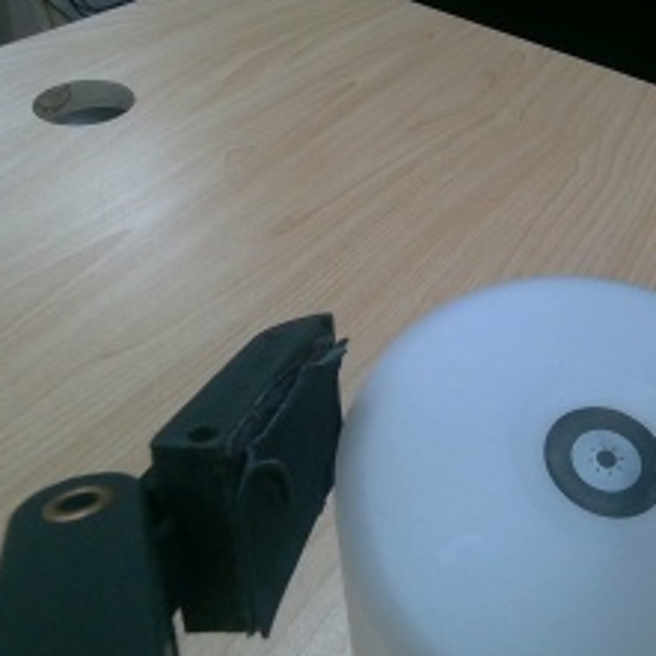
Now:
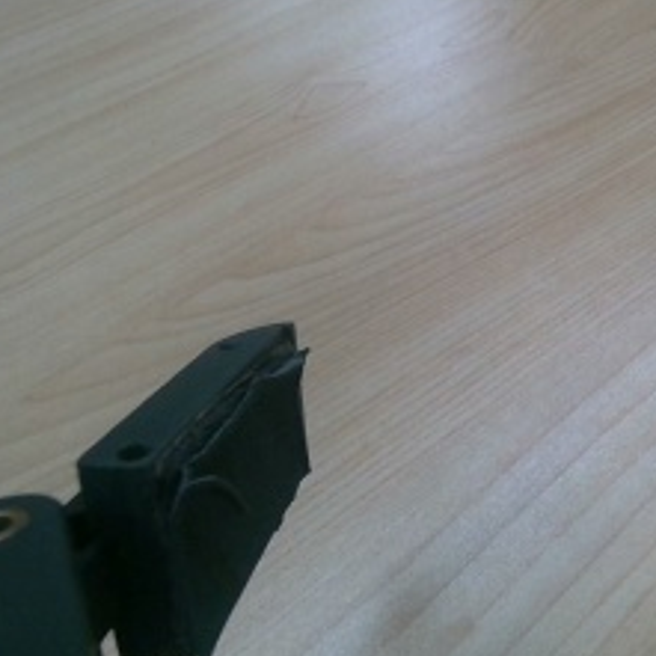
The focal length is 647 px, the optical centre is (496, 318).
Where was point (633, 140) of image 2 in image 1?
hidden
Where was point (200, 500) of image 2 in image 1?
on the gripper
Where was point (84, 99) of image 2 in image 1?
out of view
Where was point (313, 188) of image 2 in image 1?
out of view
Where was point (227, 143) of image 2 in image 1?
out of view
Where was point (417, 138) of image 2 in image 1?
out of view
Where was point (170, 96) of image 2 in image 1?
out of view
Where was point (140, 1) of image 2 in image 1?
out of view
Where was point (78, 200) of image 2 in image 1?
out of view
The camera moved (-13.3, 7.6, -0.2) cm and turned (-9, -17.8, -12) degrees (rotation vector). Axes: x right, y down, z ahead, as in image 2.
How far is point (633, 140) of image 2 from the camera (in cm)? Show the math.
In image 1: hidden, so can't triangulate
Depth ≈ 23.6 cm
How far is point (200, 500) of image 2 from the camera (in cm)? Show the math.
In image 1: it moves with the camera, so can't triangulate
Depth ≈ 6.8 cm
